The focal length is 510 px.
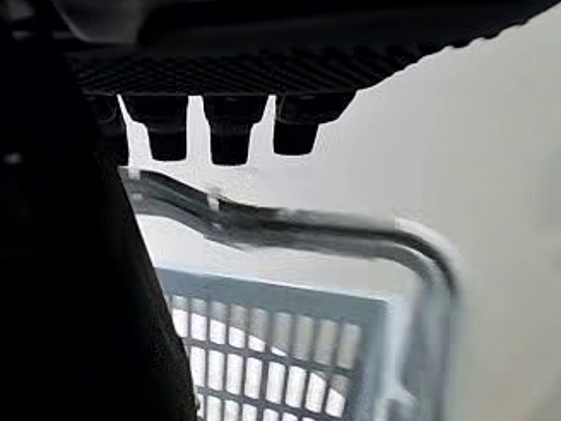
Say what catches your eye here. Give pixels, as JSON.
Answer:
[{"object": "wire handle", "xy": [308, 219]}]

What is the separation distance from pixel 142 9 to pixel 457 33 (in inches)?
1.41

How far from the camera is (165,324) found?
0.201 ft

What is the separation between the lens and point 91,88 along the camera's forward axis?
0.073 m

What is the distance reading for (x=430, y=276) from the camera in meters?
0.154

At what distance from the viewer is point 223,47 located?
62mm

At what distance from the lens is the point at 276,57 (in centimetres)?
6.7

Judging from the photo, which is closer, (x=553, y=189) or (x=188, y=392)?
(x=188, y=392)

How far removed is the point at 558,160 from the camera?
573 millimetres

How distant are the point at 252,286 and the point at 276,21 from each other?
0.925 feet

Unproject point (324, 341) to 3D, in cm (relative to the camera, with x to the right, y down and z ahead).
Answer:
(2.8, 8.6, 34.1)

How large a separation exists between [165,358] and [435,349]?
12.7 cm

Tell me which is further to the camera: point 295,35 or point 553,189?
point 553,189

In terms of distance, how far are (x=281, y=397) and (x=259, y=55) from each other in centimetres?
34.0

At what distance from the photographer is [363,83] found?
82 mm

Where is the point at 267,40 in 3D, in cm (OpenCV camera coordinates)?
(-0.2, -2.0, 6.2)

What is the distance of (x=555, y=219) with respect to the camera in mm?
590

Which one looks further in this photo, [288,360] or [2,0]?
[288,360]
